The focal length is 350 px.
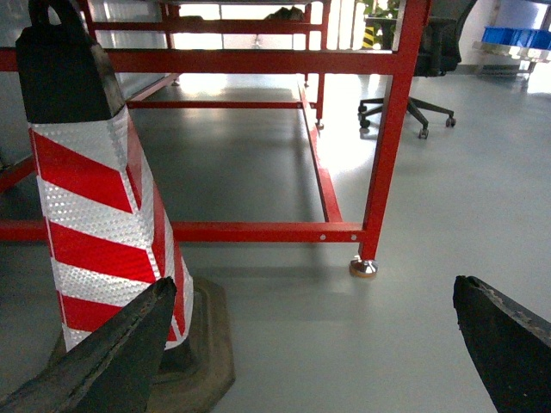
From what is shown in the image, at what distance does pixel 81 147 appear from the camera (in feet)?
1.51

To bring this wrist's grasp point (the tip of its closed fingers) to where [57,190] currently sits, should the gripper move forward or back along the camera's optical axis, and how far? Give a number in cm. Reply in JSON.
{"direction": "forward", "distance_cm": 37.5}

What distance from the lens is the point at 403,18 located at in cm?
61.3

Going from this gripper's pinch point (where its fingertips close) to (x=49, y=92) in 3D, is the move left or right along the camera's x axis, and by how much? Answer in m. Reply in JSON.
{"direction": "left", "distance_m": 0.302}

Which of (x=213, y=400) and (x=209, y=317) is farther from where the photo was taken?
(x=209, y=317)

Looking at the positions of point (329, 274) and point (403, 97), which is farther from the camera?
point (329, 274)

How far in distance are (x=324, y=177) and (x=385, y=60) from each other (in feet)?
1.70

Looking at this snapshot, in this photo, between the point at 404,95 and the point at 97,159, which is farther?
the point at 404,95

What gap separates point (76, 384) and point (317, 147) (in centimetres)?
134.9

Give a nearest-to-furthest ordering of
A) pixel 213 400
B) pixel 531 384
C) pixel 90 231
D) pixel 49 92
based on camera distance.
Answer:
pixel 531 384 → pixel 49 92 → pixel 90 231 → pixel 213 400

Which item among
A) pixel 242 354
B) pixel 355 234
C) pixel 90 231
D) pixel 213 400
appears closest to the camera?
pixel 90 231

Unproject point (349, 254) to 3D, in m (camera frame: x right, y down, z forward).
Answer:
(0.204, 0.122, 1.031)

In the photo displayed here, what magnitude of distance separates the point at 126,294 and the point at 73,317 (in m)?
0.09

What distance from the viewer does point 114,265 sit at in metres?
0.54

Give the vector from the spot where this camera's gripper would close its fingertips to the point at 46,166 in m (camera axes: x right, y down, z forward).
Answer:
(-0.326, -0.086, 0.360)

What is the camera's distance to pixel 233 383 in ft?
2.21

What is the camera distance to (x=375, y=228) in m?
0.87

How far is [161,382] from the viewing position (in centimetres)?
64.0

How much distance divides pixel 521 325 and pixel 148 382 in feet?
0.29

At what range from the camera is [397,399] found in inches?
25.87

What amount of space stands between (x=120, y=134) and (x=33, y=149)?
0.11 m

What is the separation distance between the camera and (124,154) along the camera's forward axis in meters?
0.49

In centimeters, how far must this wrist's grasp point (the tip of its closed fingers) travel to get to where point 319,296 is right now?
80.8

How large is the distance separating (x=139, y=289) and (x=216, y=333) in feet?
0.80

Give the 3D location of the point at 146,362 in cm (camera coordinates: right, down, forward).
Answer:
(-3.2, 3.6, 8.2)

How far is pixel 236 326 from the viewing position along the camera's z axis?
0.79 meters

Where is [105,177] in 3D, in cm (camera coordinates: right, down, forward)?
(-24.7, -5.0, 48.2)
